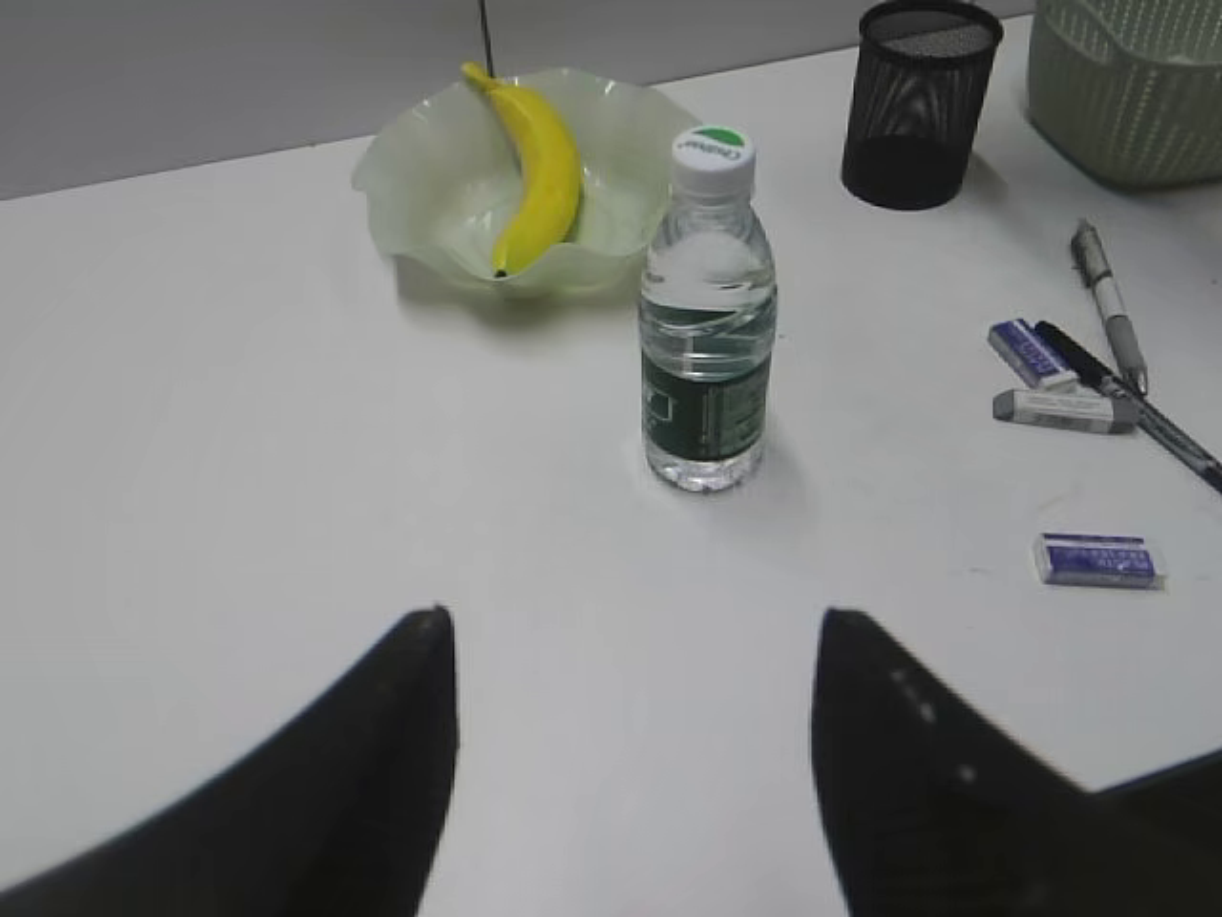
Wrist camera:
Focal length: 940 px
Before the grasp: does the eraser at (1117,562) fit within a 0.01 metres grip aperture?

No.

Before the grasp: does the bottle fit within a 0.07 metres grip aperture?

Yes.

which of the bottle and the banana does the camera see from farther away
Answer in a sentence.

Looking at the bottle and the banana, the one further back is the banana.

